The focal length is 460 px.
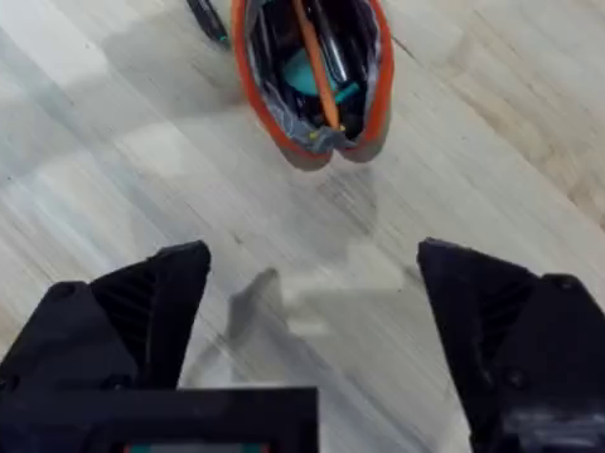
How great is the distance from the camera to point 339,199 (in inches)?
14.61

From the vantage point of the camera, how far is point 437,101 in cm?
37.6

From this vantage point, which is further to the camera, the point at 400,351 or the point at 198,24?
the point at 198,24

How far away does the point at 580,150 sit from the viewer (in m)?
0.368

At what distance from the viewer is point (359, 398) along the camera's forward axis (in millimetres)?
357

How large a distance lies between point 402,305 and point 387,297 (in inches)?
0.52

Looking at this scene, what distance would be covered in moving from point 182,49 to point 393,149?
0.196 meters

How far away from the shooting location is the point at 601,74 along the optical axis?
1.225 ft

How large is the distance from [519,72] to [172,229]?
0.313 metres

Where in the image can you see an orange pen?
(314, 50)

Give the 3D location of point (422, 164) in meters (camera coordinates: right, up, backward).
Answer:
(0.098, 0.051, -0.371)

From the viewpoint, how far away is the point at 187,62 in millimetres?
386

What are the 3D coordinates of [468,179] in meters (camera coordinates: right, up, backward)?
(0.134, 0.038, -0.369)

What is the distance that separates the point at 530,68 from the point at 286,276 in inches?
10.37

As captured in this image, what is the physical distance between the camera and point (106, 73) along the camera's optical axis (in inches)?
15.23

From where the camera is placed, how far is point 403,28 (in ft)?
1.254
